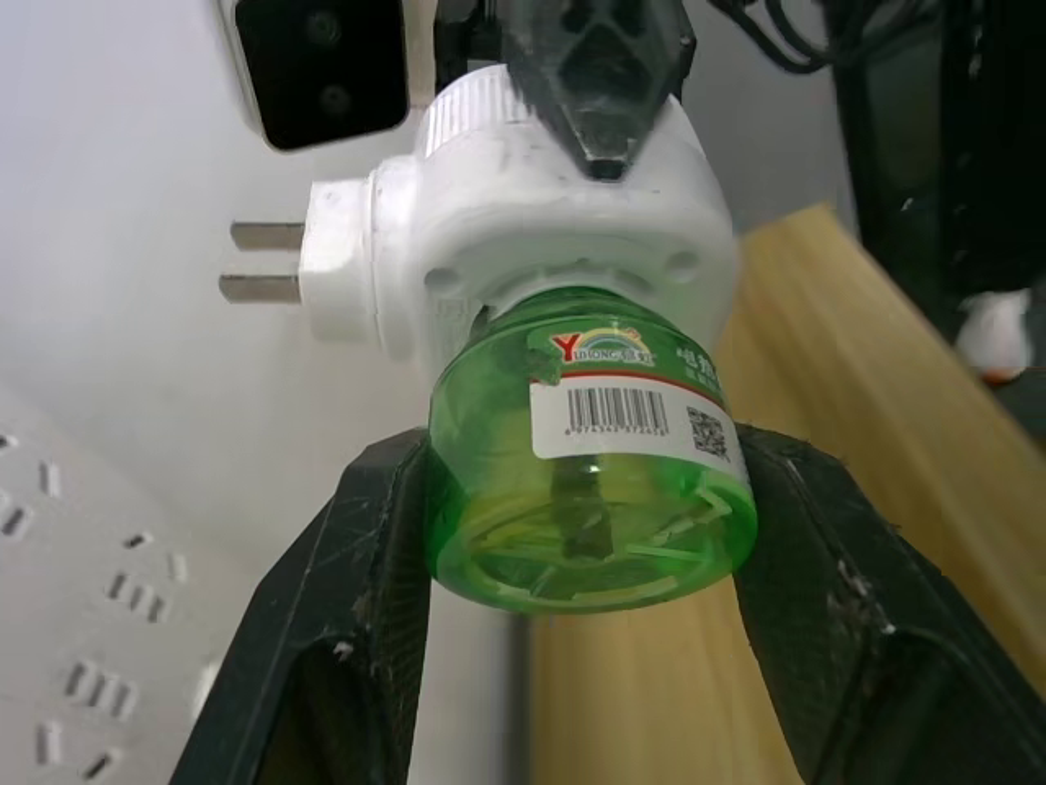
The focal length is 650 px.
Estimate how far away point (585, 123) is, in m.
0.088
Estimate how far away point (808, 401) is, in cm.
35.7
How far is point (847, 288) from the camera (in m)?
0.402
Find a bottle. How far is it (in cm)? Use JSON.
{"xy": [590, 491], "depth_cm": 6.9}
